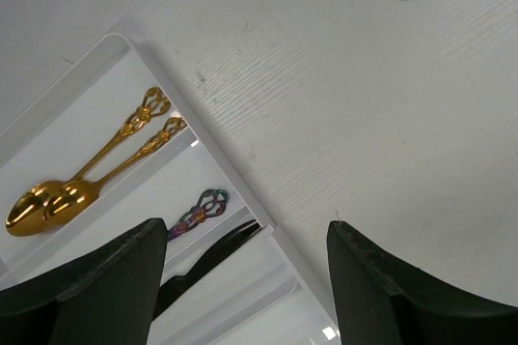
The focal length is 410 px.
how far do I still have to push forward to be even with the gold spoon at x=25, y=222 5.0 in
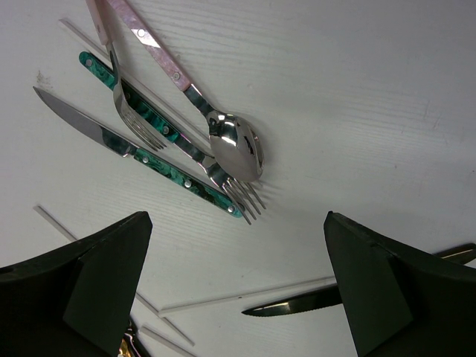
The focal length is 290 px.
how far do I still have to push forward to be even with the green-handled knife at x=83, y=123 5.5 in
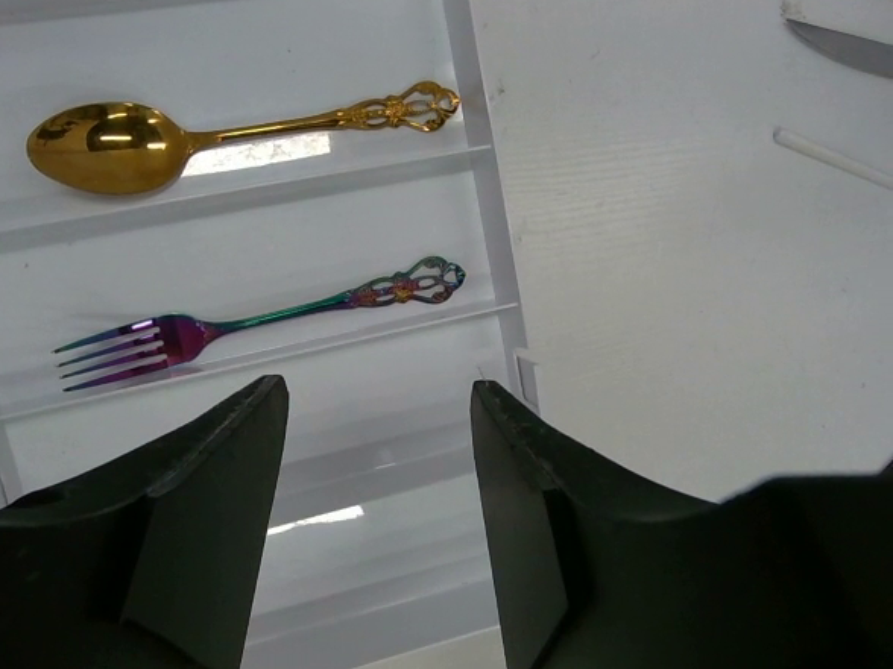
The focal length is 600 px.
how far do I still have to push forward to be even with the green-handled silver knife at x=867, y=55 11.1 in
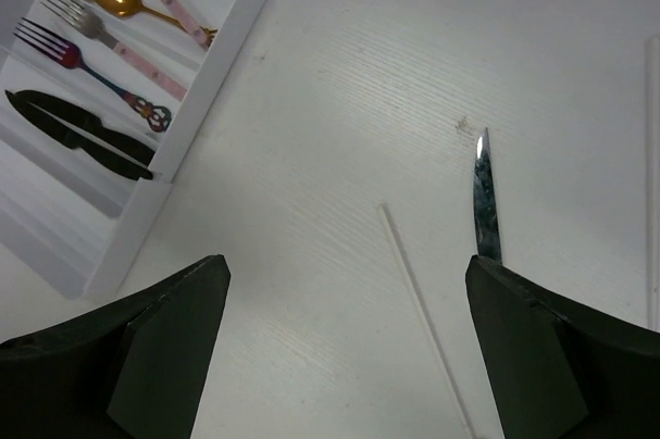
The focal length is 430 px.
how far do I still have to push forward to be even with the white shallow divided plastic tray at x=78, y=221 7.4 in
